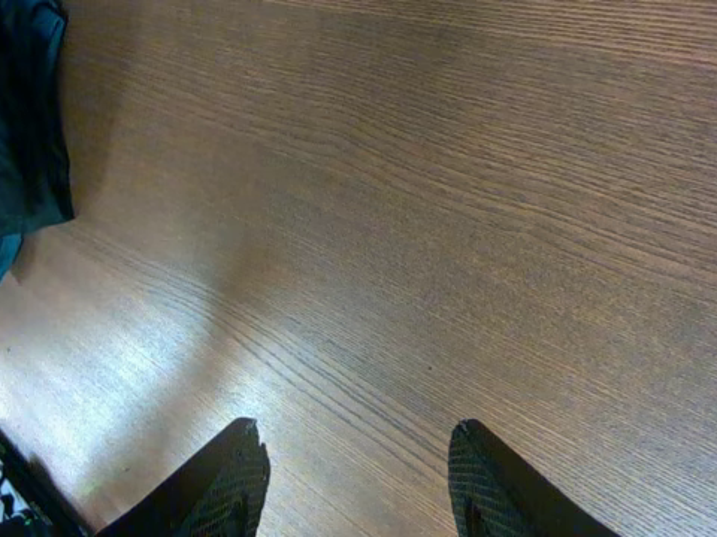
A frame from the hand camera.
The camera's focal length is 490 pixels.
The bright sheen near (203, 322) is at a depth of 425 mm.
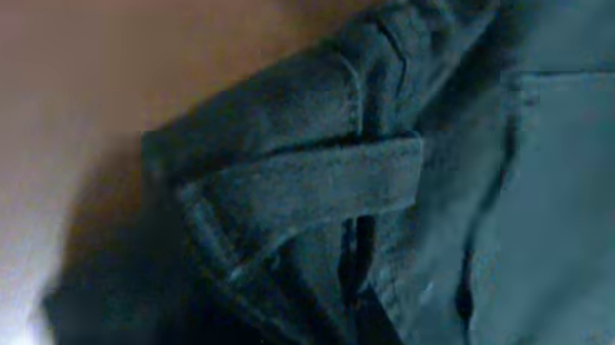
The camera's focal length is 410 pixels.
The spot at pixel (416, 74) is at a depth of 163 mm.
